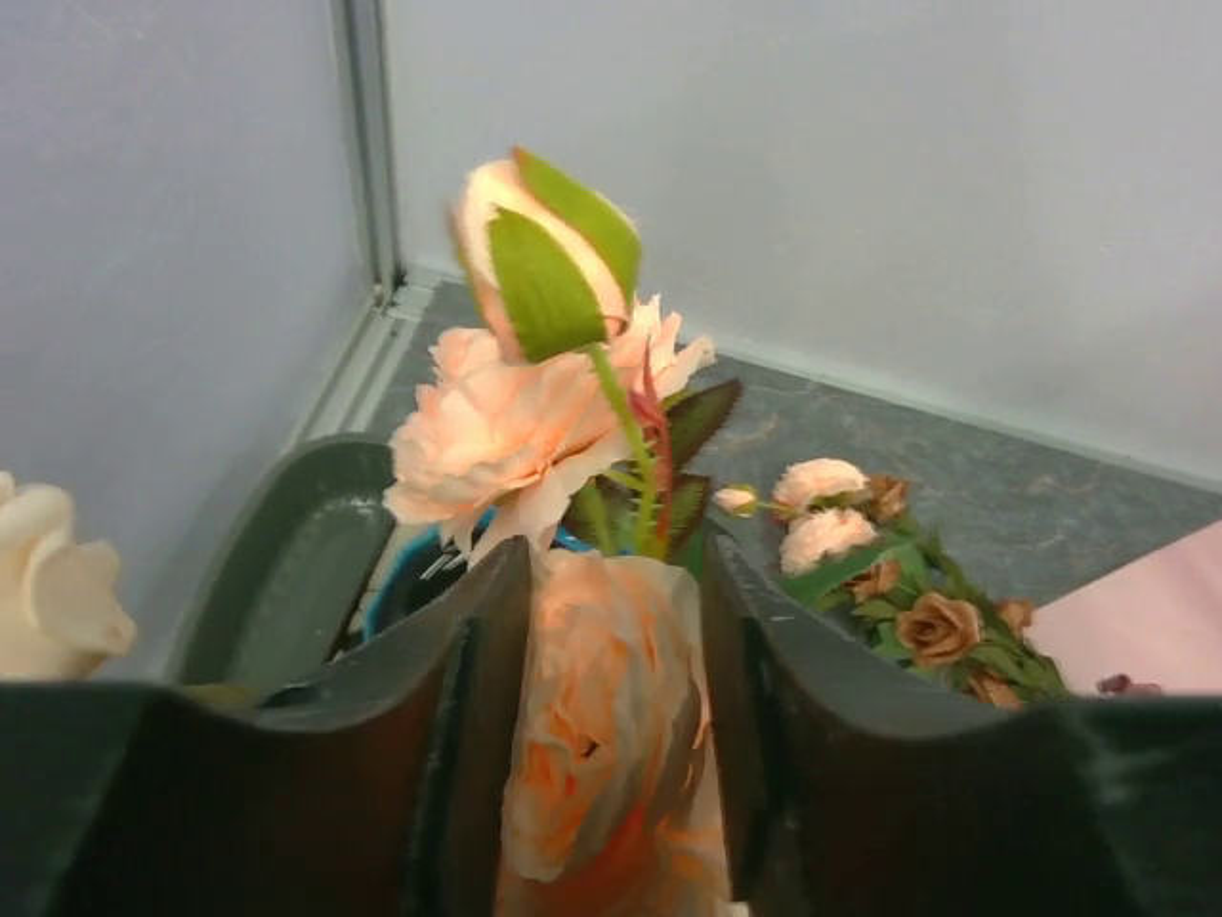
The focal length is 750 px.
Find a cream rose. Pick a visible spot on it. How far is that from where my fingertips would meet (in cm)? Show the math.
Where the fingertips would meet: pixel (613, 556), depth ≈ 14.9 cm
Cream rose: pixel (829, 533), depth ≈ 56.3 cm
Forward = object depth - fingertip depth = 56.3 - 14.9 = 41.4 cm
Right of the fingertips ≈ 15.8 cm
Down from the fingertips ≈ 3.5 cm
Straight-line distance = √(forward² + right² + down²) = √(41.4² + 15.8² + 3.5²) = 44.5 cm
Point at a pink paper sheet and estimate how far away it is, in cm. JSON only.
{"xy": [1142, 621], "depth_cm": 63.6}
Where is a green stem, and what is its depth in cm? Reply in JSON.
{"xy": [642, 545], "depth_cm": 15.5}
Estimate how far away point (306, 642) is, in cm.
49.0
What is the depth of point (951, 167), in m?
0.57
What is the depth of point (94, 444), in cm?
40.5
